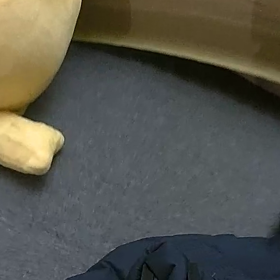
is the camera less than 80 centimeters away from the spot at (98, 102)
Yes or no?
yes
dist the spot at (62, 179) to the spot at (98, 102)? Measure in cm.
12.5
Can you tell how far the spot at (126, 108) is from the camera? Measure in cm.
37.1
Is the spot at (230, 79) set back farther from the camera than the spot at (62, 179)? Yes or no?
yes
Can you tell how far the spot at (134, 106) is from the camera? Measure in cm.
37.7
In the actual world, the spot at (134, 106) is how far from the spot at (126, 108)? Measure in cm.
1.3
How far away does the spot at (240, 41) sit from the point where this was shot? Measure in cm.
34.5
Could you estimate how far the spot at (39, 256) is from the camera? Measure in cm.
22.2
